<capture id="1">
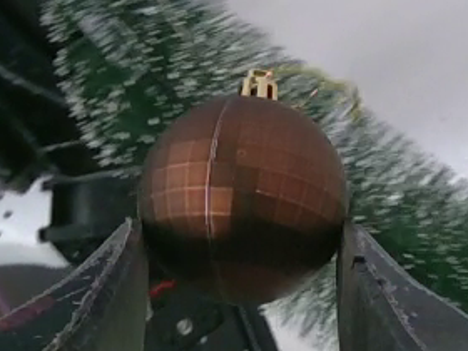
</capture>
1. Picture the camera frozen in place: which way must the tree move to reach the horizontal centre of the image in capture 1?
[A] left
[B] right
B
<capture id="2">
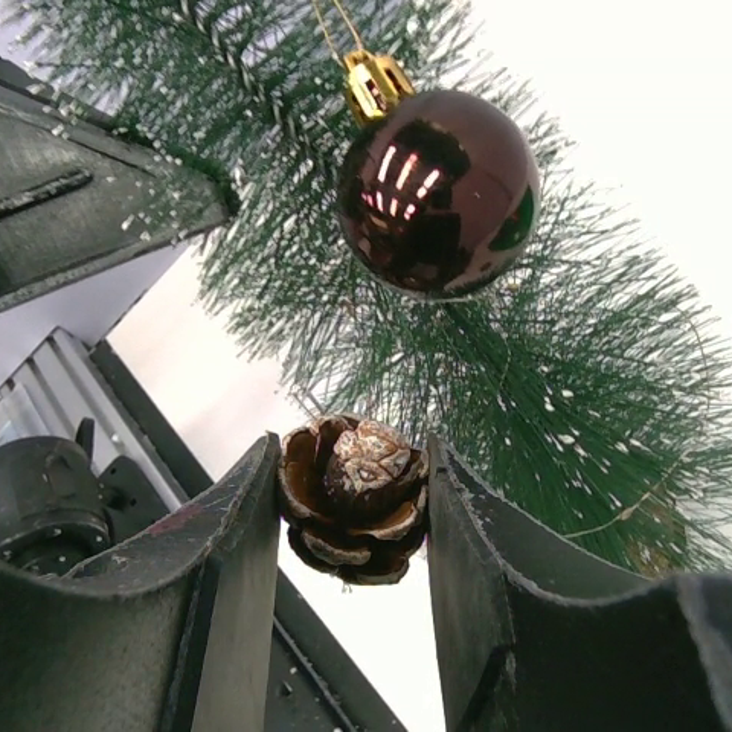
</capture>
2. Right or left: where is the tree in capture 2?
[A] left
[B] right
B
